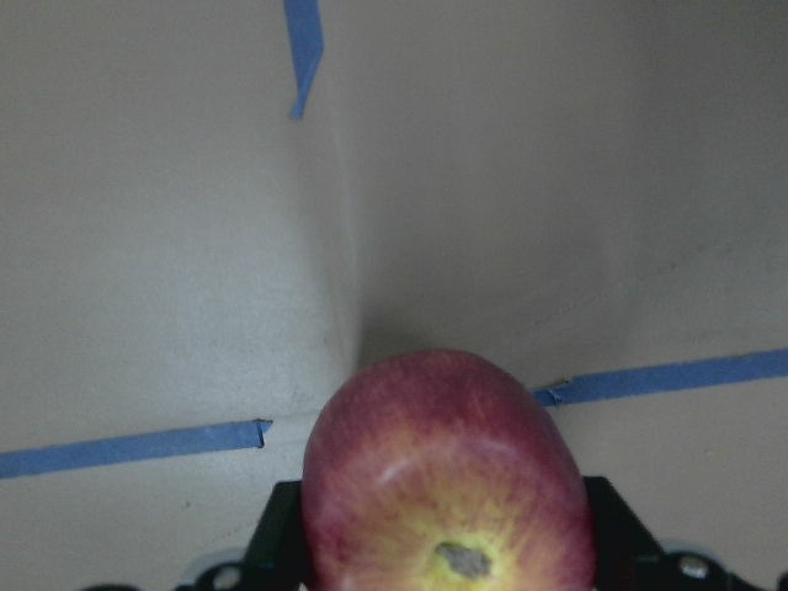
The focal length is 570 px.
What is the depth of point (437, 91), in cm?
17.0
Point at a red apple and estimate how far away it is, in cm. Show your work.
Location: (443, 480)
Edge pixels: (303, 470), (579, 470)
Size in the image = 579 - 303 = 276 px
Actual size ≈ 6.7 cm
Depth = focal length * actual size / size in the image = 570 * 6.7 / 276 = 13.8 cm
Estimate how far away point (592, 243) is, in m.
0.180
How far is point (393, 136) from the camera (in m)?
0.174
